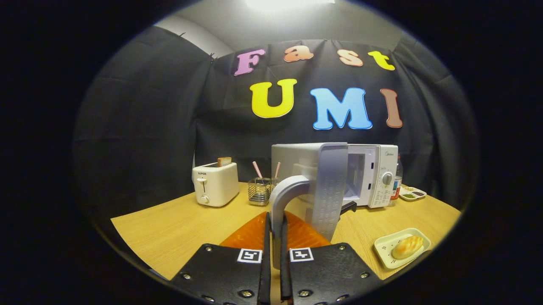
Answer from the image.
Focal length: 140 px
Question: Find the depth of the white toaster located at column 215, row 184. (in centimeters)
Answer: approximately 45.4 cm

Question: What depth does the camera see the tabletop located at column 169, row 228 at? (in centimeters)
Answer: approximately 26.7 cm

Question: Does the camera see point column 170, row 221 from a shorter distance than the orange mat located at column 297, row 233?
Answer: no

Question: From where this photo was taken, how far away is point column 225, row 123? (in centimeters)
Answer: approximately 85.3 cm

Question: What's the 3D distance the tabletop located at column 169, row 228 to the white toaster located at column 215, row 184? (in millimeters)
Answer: approximately 250 mm

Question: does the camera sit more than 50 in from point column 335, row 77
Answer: no

